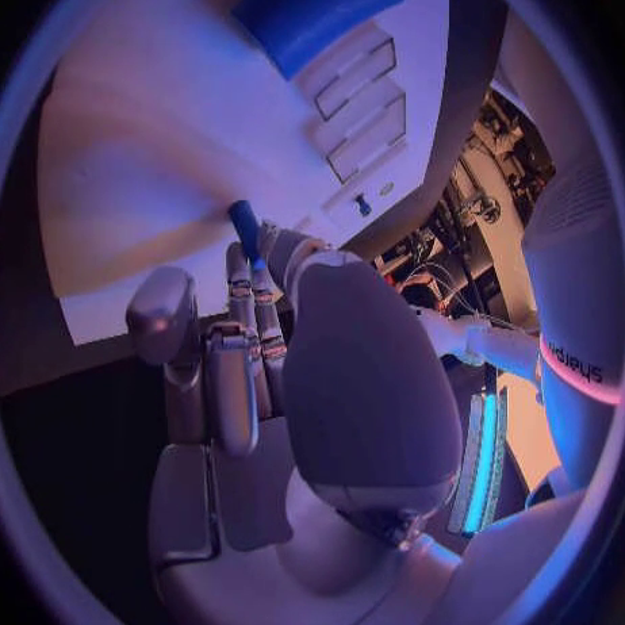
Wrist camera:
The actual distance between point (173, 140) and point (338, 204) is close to 0.179 meters.
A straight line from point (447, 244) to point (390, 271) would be 1.017 meters long.
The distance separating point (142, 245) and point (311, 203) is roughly 0.158 meters.
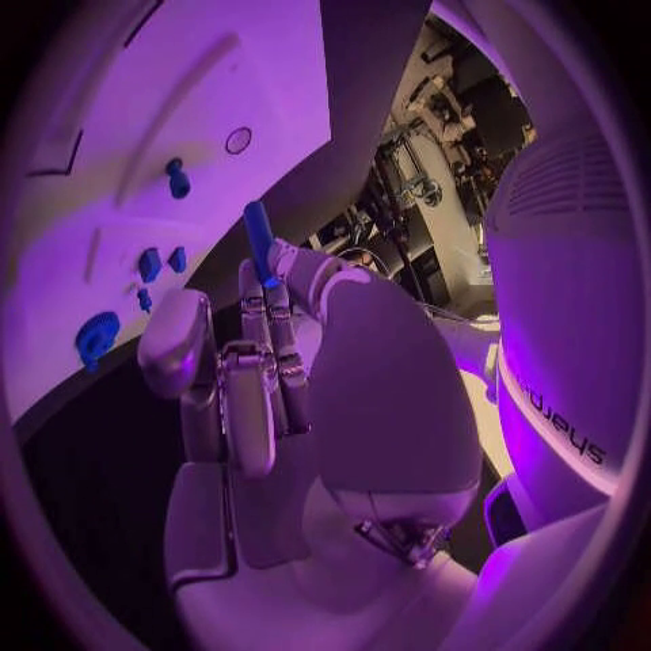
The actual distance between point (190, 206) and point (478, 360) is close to 0.520 meters.
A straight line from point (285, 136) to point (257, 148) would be 0.031 meters long.
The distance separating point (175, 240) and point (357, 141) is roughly 0.270 meters.
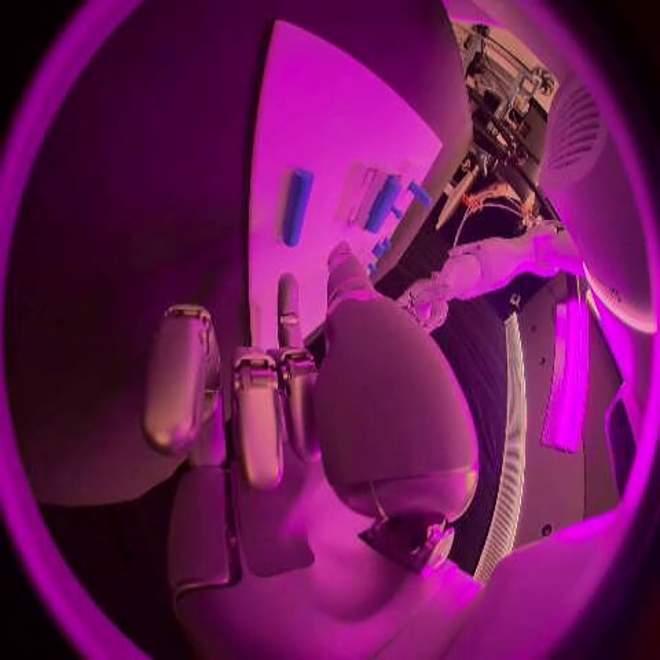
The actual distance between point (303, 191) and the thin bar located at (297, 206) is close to 0.010 meters.
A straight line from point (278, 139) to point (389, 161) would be 0.162 meters long.
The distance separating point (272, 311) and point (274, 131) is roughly 0.166 meters.
